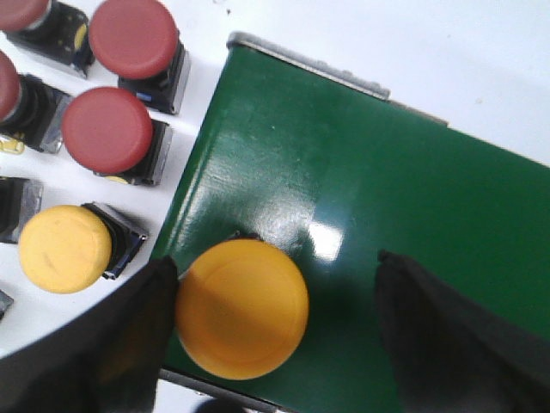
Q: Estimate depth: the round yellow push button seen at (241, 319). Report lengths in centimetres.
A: 12.3 centimetres
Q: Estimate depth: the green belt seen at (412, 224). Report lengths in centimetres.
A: 20.3 centimetres
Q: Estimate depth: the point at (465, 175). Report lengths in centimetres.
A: 20.6 centimetres
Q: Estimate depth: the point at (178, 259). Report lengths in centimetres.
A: 19.3 centimetres
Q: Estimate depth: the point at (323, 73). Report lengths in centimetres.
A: 20.1 centimetres
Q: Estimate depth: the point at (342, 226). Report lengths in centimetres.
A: 20.0 centimetres
